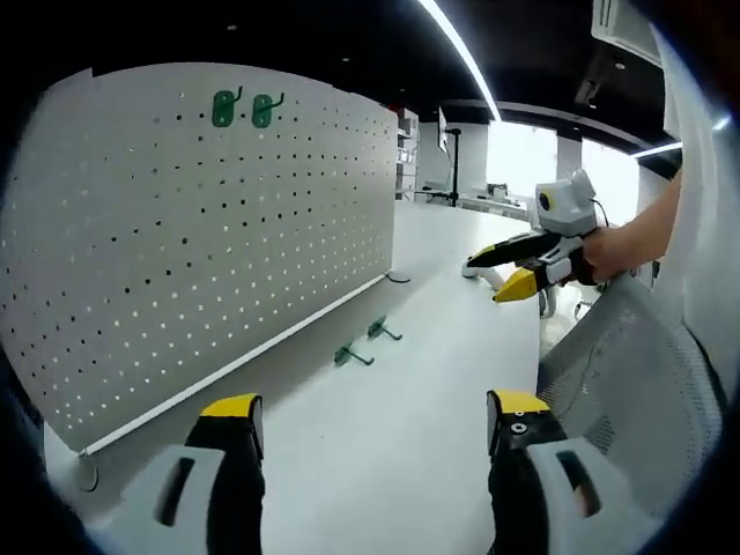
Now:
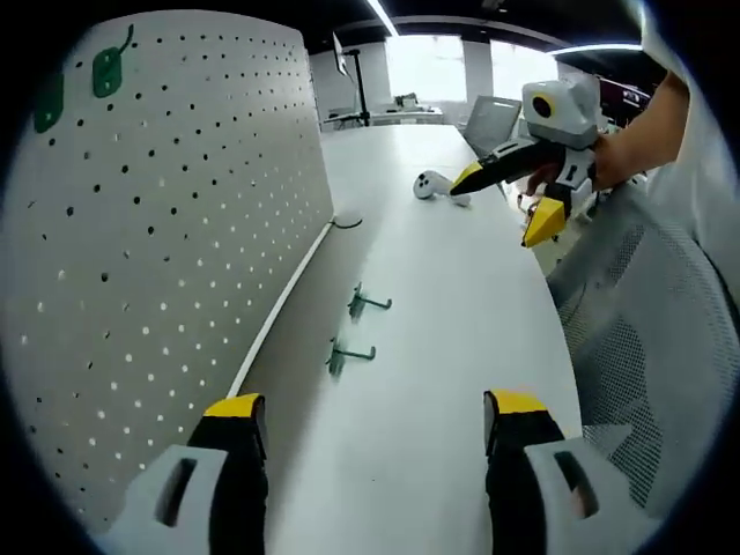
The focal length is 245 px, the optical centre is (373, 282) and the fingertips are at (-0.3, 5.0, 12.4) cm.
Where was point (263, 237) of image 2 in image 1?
[318, 264]
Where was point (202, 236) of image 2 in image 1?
[274, 245]
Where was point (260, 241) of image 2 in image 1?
[315, 266]
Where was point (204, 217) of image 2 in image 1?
[281, 233]
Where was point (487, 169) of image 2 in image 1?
[499, 250]
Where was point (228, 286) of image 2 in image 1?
[279, 285]
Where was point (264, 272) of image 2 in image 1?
[309, 289]
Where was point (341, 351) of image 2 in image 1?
[350, 352]
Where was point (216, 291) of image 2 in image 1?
[270, 283]
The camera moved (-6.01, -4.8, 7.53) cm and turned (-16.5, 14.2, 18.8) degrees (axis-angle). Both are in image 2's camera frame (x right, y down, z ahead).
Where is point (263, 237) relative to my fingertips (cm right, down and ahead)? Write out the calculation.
Match in image 1: (318, 264)
Lens distortion: too large to triangulate
Estimated depth ~ 25.7 cm
Right of the camera ~ -12.6 cm
Down from the camera ~ -5.1 cm
From the fingertips = (right, down, depth) - fingertips = (-12.6, -5.1, 25.7) - (-0.3, 5.0, 12.4) = (-12.3, -10.1, 13.3) cm
Would closing now pinch that exact spot? no
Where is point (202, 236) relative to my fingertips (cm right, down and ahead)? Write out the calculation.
Match in image 1: (274, 245)
Lens distortion: too large to triangulate
Estimated depth ~ 17.1 cm
Right of the camera ~ -14.6 cm
Down from the camera ~ -4.0 cm
From the fingertips = (right, down, depth) - fingertips = (-14.6, -4.0, 17.1) - (-0.3, 5.0, 12.4) = (-14.3, -9.0, 4.7) cm
Would closing now pinch that exact spot? no
